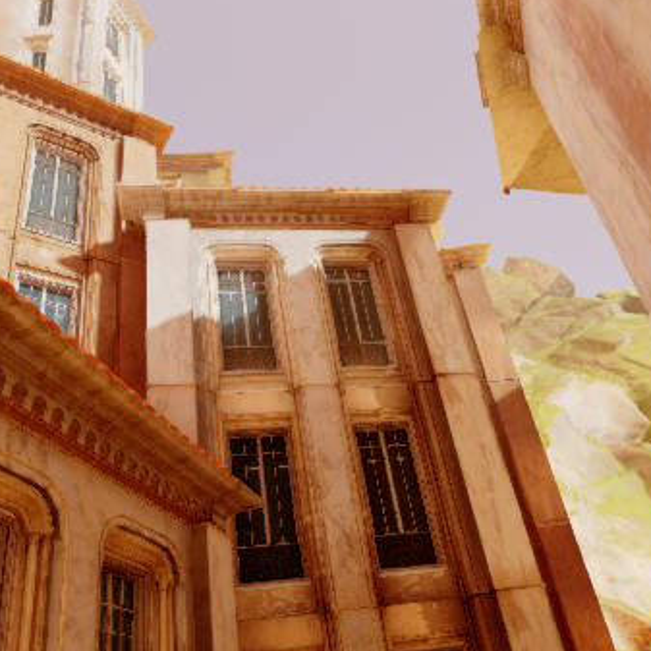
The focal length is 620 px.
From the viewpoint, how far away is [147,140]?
15594 millimetres

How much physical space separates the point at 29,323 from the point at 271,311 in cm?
764

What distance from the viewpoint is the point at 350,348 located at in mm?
12199

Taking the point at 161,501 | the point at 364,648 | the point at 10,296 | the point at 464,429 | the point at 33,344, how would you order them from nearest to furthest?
the point at 10,296, the point at 33,344, the point at 161,501, the point at 364,648, the point at 464,429

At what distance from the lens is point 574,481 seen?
21.1m

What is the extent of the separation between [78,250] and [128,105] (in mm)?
15523

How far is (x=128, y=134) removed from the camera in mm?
15363

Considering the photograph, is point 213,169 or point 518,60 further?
point 213,169

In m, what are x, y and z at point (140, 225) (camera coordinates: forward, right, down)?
(13.06, -3.88, -2.02)

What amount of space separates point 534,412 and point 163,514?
2092 cm

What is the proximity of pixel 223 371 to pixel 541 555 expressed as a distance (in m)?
8.42

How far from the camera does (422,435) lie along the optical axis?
35.7 feet

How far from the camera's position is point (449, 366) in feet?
37.7

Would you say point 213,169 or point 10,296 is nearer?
point 10,296

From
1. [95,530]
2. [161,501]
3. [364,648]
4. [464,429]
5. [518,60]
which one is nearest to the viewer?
[95,530]

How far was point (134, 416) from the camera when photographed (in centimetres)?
615

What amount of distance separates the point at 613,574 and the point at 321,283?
12986mm

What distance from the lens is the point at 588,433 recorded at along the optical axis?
25.9 metres

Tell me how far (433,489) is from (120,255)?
7.80m

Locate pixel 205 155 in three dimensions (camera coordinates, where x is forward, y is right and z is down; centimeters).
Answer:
(3120, -591, -814)

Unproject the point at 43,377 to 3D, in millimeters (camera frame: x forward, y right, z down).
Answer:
(5251, -2440, 469)

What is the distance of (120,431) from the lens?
6204 mm

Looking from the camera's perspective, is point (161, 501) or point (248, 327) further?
point (248, 327)
